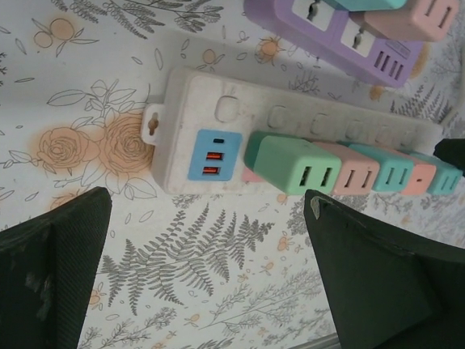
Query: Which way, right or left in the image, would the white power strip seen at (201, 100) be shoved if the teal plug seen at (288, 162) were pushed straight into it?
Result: left
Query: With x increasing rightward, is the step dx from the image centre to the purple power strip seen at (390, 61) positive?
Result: yes
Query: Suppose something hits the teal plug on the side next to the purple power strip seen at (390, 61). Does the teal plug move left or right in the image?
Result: left
